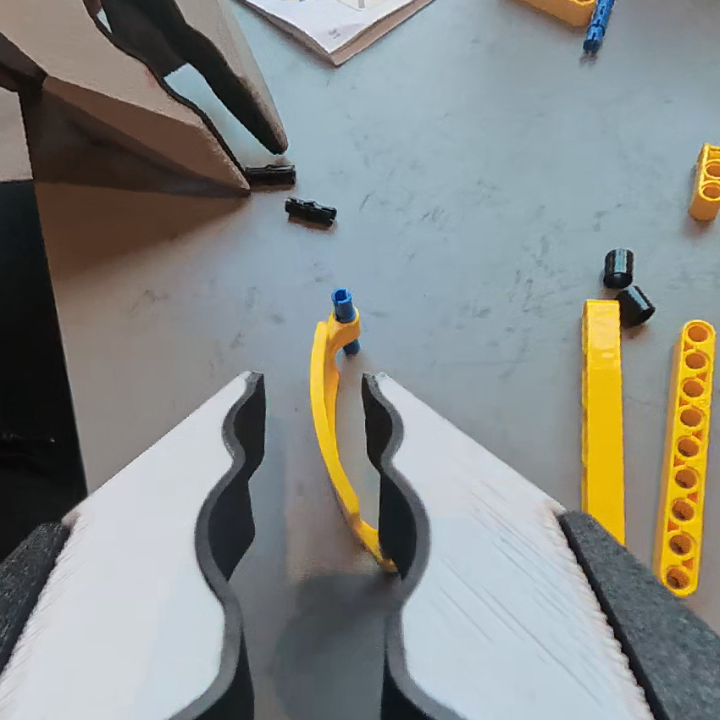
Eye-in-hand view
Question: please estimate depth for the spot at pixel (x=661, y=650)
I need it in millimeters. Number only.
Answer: 74

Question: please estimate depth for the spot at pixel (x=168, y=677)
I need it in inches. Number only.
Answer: 2.6

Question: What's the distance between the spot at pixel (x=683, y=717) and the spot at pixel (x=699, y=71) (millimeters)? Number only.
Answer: 225

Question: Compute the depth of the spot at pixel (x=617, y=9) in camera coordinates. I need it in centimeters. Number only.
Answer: 25.9

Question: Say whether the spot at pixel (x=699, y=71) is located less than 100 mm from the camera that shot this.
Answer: no

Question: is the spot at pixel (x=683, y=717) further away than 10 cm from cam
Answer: no

